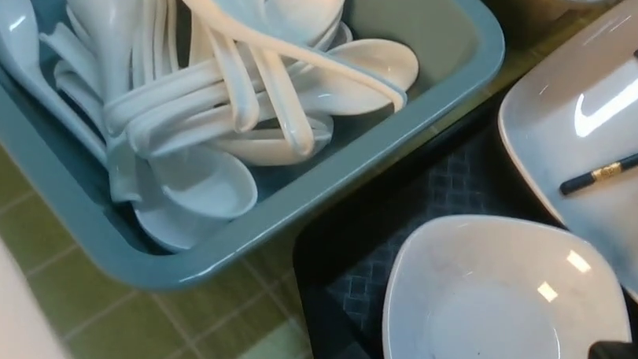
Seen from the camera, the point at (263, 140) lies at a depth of 376 millimeters.
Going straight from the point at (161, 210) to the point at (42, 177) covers 78 millimeters.
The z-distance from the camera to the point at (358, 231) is 392 millimeters.
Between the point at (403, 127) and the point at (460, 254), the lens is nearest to the point at (403, 127).
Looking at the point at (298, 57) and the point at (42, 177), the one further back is the point at (298, 57).
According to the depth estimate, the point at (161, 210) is 370 millimeters from the camera.
